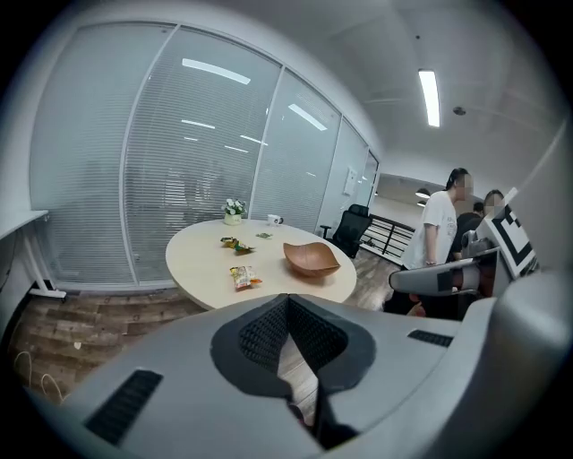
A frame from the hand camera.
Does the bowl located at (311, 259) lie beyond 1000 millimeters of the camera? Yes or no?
No

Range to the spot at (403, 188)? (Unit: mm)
It's about 2862 millimeters away.

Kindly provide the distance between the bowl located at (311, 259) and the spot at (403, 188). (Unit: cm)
The distance is about 396.2 centimeters.

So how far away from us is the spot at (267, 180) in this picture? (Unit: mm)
It's about 1269 millimeters away.

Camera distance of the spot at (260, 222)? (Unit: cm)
Roughly 112.7 centimeters.

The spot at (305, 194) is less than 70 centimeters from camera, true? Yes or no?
No

